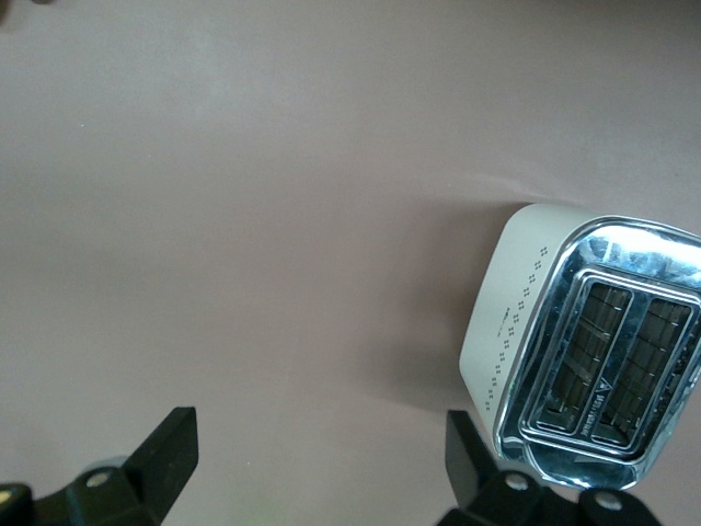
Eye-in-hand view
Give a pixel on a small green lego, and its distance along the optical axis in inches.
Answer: The camera can't see the small green lego from here.
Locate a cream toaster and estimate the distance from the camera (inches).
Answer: x=515, y=307, 15.7 inches
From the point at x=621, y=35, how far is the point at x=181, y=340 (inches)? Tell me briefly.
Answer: Somewhere around 25.2 inches.
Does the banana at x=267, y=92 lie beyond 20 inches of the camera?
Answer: This photo doesn't show any banana.
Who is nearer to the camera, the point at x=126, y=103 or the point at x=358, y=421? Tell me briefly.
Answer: Pretty sure it's the point at x=126, y=103.
